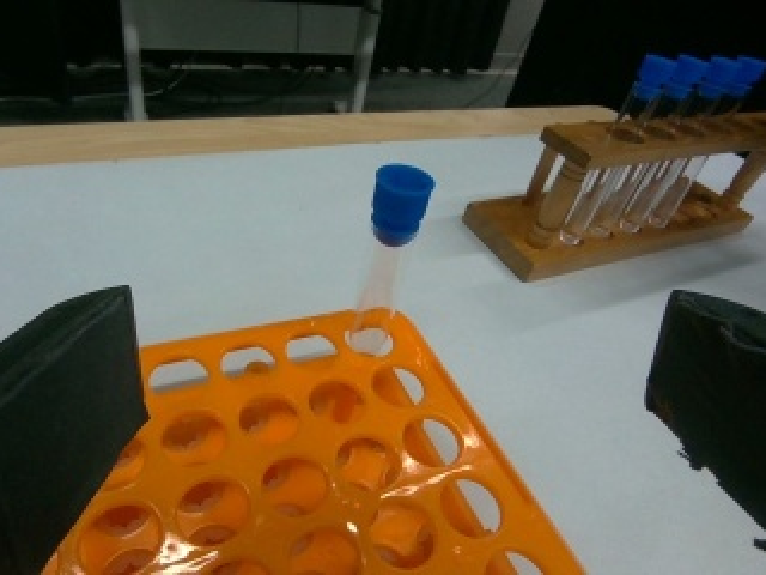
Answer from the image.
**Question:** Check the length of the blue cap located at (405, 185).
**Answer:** 0.9 inches

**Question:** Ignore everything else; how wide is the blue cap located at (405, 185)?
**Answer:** 0.6 inches

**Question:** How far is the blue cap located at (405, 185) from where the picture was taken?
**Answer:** 5.6 inches

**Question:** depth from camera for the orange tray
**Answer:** 5.9 inches

